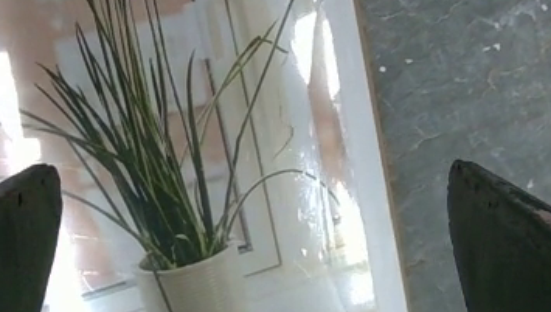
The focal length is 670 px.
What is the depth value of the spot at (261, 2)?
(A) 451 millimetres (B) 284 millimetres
B

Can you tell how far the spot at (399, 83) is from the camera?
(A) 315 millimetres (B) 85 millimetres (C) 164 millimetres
A

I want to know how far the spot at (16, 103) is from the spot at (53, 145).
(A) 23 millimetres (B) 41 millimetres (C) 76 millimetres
A

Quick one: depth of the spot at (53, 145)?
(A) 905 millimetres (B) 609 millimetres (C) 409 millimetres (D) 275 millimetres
D

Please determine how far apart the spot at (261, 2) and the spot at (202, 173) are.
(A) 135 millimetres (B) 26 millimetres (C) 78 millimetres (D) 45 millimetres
C

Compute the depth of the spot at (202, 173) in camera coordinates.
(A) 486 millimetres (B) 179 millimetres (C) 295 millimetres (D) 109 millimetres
C

